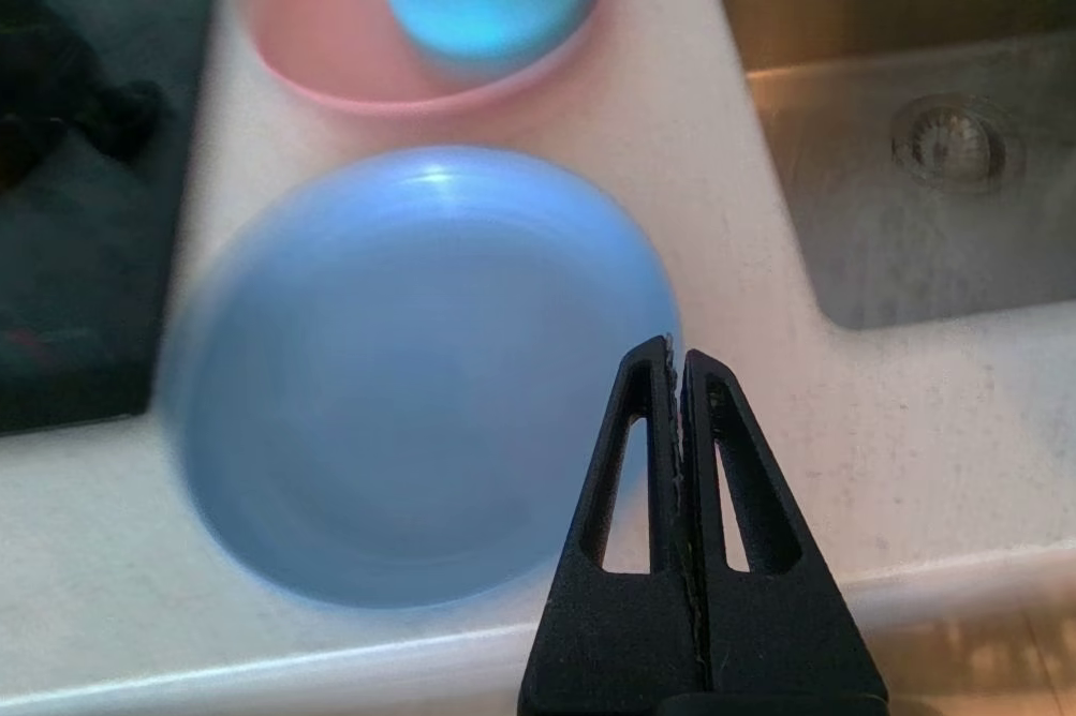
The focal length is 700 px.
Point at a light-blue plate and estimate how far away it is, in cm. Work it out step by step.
Location: (407, 330)
Opposite edges: (285, 586), (521, 154)
Size in pixels = sqrt((521 - 285)^2 + (586 - 154)^2) = 492 px
True size ≈ 20.3 cm
Distance from the camera = focal length * true size / size in pixels = 700 * 20.3 / 492 = 28.9 cm
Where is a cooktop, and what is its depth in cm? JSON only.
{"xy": [54, 78], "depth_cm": 37.7}
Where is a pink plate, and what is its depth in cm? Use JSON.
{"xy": [335, 49], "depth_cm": 38.1}
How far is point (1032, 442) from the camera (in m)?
0.278
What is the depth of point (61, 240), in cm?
33.5
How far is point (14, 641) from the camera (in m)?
0.264
